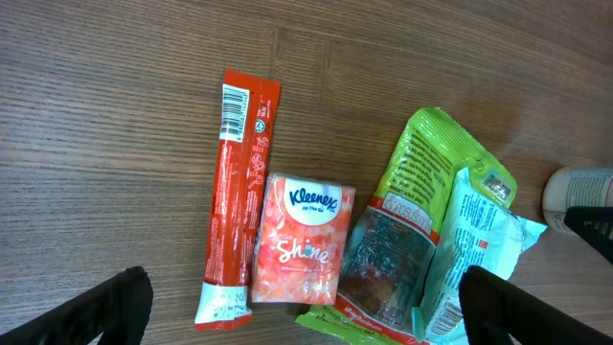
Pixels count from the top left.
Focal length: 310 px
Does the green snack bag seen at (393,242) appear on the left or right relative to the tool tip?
right

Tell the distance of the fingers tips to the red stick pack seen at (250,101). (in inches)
approximately 5 inches

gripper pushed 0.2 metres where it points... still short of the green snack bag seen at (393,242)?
no

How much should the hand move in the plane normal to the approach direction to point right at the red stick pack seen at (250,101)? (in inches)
left 1 inch; up 1 inch

